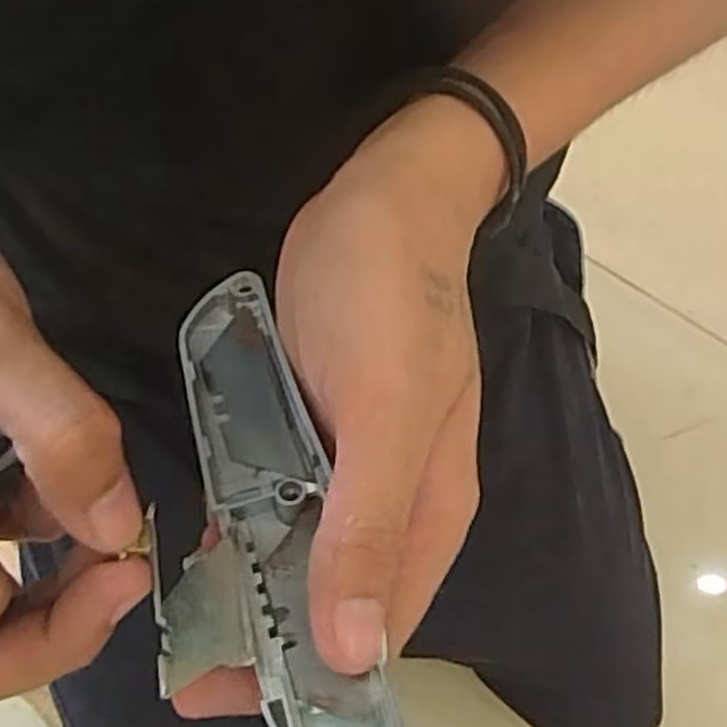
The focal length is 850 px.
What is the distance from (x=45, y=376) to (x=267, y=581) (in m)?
0.07

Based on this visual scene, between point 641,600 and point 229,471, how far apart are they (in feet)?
1.56

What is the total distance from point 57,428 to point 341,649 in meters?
0.07

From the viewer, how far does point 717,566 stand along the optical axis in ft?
2.34

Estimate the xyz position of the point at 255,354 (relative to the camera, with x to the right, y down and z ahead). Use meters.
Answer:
(-0.030, -0.002, 0.235)

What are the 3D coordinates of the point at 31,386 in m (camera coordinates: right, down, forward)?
(-0.066, 0.005, 0.167)

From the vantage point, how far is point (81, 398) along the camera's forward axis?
0.553 ft

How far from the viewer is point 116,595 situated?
0.18m

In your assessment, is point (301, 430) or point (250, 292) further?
point (250, 292)

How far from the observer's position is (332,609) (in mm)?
175

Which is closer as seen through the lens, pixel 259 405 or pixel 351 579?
pixel 351 579

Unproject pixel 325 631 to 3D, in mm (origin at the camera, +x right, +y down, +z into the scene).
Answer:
(-8, 57, 174)

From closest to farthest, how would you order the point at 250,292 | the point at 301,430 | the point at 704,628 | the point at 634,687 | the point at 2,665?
the point at 2,665 → the point at 301,430 → the point at 250,292 → the point at 634,687 → the point at 704,628

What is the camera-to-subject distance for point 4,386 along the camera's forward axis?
0.547 feet

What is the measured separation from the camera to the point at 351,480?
0.567 ft

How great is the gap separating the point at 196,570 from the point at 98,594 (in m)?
0.02

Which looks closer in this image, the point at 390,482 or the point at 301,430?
the point at 390,482

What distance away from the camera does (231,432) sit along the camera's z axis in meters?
0.22

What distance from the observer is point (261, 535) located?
8.17 inches

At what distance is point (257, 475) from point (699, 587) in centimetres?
60.7

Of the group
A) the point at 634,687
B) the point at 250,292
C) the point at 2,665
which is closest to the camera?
the point at 2,665

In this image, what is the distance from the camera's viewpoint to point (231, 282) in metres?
0.24

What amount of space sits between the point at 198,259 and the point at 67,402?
0.16 metres
